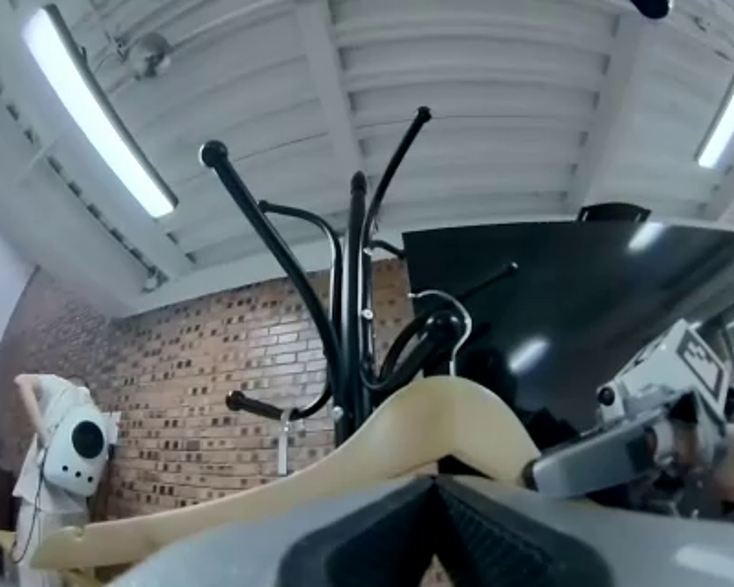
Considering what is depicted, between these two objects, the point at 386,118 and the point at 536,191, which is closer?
the point at 386,118

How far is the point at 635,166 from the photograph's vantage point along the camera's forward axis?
131.2 centimetres

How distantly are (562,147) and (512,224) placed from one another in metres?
1.44

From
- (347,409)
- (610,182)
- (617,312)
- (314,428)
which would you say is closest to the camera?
(347,409)

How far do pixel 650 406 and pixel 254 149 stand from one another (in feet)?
5.80

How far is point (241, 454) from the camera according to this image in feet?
3.57

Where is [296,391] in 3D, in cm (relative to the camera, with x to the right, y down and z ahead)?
(-33.5, 44.2, 122.0)

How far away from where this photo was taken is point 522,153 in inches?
55.51

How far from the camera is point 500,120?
128.1 cm

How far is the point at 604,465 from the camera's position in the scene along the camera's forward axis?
9.5 centimetres

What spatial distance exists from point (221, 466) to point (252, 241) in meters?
1.42

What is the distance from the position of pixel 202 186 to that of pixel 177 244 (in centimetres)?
57.5

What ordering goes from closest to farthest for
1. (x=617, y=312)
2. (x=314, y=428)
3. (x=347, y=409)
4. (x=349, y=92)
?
(x=347, y=409)
(x=617, y=312)
(x=314, y=428)
(x=349, y=92)

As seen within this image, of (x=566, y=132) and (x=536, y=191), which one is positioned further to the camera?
(x=536, y=191)

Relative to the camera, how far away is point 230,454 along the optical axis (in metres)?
1.10

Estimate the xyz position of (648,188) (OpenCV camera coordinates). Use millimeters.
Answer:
(2006, -903, 1408)

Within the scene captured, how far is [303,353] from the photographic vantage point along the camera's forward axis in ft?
4.38

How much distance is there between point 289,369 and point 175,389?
72.3 centimetres

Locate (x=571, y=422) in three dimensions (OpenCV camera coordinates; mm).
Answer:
(248, 152, 255)

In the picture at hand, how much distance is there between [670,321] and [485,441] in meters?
0.45

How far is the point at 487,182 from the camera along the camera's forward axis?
1583mm

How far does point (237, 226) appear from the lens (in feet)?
6.00

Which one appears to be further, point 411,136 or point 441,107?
point 441,107
